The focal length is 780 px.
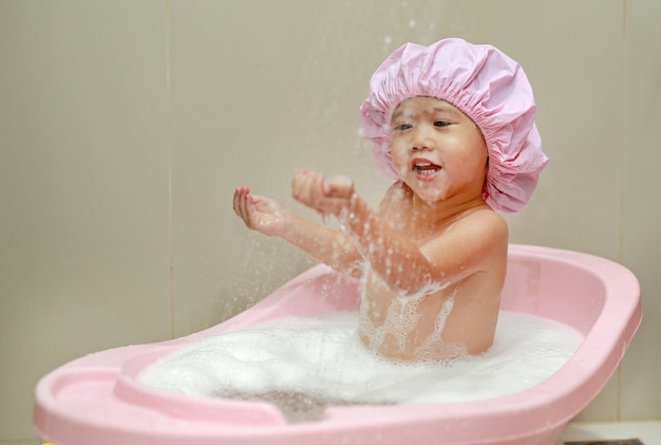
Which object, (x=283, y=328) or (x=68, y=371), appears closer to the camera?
(x=68, y=371)

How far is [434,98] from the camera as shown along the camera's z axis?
1.24 m

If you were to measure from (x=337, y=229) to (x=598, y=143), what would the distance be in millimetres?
583

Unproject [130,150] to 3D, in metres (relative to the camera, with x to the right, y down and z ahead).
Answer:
(-0.39, -0.14, 1.55)

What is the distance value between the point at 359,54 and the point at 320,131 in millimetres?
170

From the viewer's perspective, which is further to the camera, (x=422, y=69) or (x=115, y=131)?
(x=115, y=131)

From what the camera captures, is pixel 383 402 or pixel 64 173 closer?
pixel 383 402

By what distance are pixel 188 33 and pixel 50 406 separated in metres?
0.82

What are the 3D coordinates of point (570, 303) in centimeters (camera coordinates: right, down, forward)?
(45, 15, 147)

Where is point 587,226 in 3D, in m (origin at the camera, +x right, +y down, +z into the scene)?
(0.54, 0.01, 1.64)

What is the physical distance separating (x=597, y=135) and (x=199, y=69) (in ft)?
2.68

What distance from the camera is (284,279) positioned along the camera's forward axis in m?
1.61

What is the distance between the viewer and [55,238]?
61.4 inches

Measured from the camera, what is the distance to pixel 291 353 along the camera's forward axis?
4.23ft

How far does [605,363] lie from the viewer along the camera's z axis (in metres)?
1.10

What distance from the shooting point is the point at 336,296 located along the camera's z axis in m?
1.53

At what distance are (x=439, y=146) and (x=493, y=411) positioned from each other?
46 centimetres

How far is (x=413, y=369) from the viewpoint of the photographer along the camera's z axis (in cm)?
126

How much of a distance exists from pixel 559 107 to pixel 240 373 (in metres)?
0.87

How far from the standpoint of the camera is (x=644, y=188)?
163 centimetres

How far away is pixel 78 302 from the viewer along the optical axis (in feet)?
5.20
